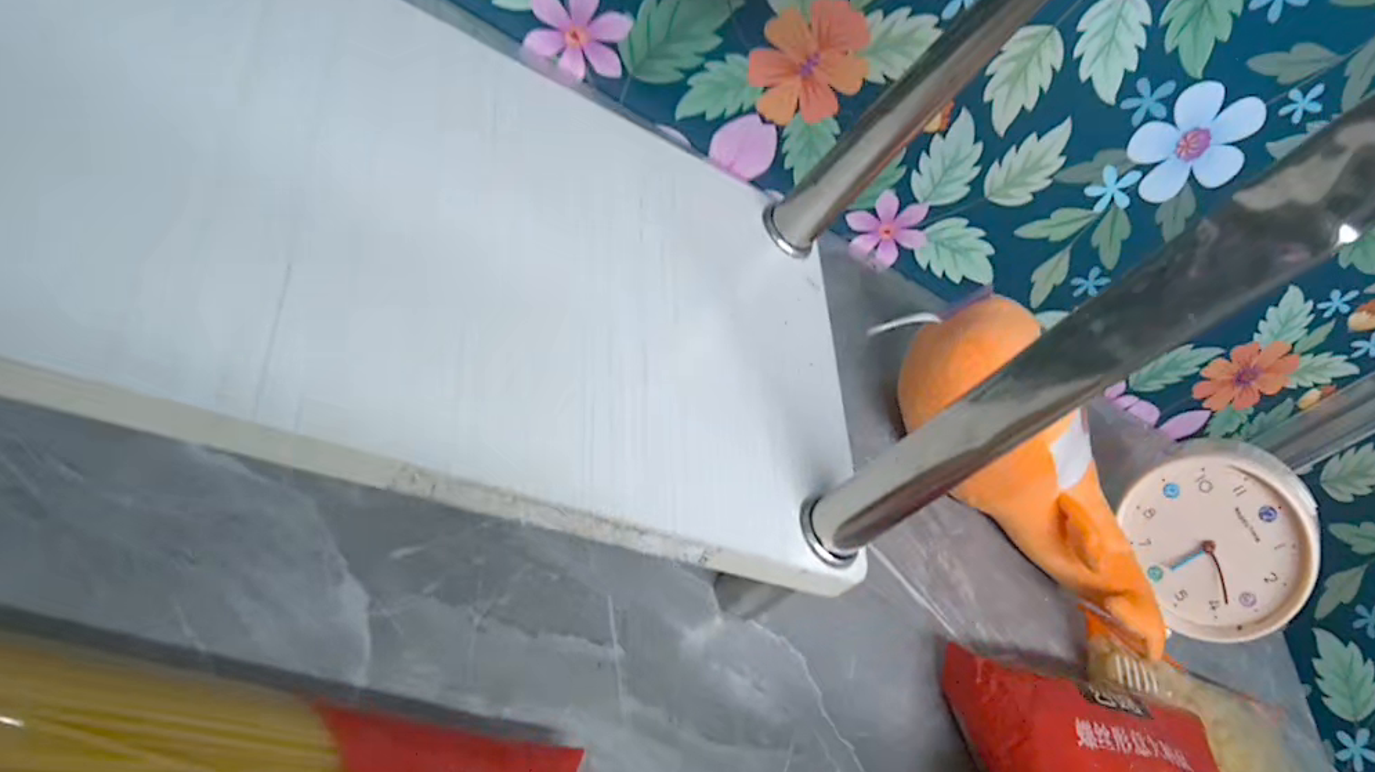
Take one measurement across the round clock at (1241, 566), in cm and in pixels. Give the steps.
Actual size ~ 12.3 cm
Edges: (1190, 453), (1272, 632)
Apparent size = sqrt((1272 - 1190)**2 + (632 - 453)**2) = 197 px
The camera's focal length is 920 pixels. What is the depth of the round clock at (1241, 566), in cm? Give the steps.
Depth = focal length * actual size / apparent size = 920 * 12.3 / 197 = 57.4 cm
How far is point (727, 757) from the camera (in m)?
0.379
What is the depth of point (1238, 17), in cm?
55.9
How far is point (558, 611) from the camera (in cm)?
36.2
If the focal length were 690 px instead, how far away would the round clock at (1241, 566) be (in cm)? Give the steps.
Depth = focal length * actual size / apparent size = 690 * 12.3 / 197 = 43.1 cm
